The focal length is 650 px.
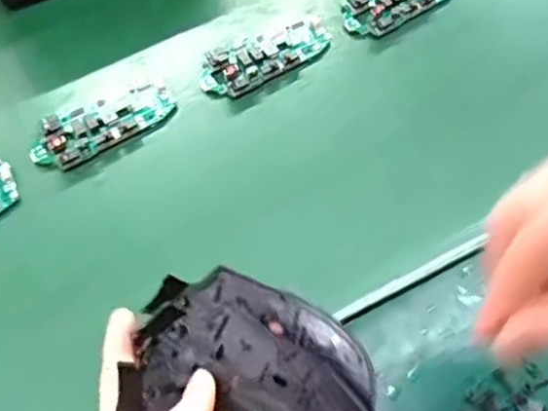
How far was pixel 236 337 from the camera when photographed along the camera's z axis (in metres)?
0.283

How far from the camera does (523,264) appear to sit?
238mm

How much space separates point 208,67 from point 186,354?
227 millimetres

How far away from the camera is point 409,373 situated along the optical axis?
0.337 meters

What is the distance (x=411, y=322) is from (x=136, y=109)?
0.223 meters

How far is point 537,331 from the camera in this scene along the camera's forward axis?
242 millimetres

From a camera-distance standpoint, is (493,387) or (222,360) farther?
(493,387)

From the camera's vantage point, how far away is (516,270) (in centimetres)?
24.1

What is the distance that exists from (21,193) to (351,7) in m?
0.269

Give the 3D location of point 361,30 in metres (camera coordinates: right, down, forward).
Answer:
(0.064, -0.127, 0.474)

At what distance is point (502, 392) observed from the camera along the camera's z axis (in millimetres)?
332

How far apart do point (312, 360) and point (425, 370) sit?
0.093 metres

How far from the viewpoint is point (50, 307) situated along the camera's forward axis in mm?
408

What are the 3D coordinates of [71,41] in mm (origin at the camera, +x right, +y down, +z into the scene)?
(-172, -139, 545)

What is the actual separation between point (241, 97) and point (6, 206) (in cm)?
17.0

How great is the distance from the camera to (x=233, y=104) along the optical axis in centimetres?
45.1

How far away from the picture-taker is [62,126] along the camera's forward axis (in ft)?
1.383

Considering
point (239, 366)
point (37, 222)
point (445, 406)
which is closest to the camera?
point (239, 366)

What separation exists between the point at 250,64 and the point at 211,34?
0.176 feet

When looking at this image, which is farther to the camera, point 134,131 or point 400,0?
point 400,0

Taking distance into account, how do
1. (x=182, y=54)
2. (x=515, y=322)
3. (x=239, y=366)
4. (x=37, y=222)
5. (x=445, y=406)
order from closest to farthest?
(x=515, y=322) < (x=239, y=366) < (x=445, y=406) < (x=37, y=222) < (x=182, y=54)

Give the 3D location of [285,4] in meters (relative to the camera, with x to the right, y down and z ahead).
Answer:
(0.009, -0.151, 0.486)

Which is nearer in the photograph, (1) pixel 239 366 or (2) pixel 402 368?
(1) pixel 239 366
